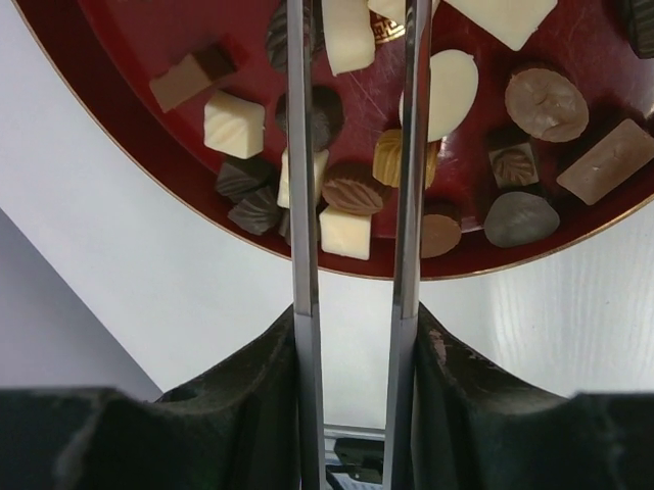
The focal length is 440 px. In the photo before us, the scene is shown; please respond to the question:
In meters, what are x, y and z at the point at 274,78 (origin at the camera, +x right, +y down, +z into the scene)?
(-0.024, -0.078, 0.210)

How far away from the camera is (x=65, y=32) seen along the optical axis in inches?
8.48

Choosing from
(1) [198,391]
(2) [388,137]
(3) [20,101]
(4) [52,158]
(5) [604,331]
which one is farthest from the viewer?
(4) [52,158]

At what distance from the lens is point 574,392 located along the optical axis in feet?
0.949

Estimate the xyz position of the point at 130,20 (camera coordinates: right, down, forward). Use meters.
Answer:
(-0.092, -0.105, 0.214)

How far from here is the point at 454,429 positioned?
0.062m

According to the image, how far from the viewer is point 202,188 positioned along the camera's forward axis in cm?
25.3

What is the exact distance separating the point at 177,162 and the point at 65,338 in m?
0.277

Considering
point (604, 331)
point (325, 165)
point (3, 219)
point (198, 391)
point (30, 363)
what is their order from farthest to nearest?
point (30, 363) → point (3, 219) → point (604, 331) → point (325, 165) → point (198, 391)

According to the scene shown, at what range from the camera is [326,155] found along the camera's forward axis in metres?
0.224

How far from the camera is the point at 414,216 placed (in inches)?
3.98

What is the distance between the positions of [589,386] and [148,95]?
0.324 metres

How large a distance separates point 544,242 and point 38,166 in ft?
1.050

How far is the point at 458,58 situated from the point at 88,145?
0.230 metres

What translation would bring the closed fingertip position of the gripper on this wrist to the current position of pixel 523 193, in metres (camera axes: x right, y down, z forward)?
(0.076, -0.042, 0.038)

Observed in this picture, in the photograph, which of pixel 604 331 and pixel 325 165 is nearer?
pixel 325 165

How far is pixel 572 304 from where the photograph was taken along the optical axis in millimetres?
244

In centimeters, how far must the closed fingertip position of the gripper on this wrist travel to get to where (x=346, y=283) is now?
14.3

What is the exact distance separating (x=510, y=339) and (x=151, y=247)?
25.8cm

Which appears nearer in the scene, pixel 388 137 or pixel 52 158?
pixel 388 137

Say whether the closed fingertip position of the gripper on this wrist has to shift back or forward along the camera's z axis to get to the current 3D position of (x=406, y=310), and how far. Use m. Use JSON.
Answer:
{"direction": "back", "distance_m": 0.044}

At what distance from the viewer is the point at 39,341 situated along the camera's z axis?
412mm

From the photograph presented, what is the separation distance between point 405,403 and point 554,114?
127 millimetres

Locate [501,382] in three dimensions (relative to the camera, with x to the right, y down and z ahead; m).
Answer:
(0.031, 0.024, 0.075)

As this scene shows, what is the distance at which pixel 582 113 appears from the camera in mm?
161

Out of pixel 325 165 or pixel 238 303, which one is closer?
pixel 325 165

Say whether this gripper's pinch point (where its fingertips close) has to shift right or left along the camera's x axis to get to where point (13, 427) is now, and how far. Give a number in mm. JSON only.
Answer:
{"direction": "left", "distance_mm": 34}
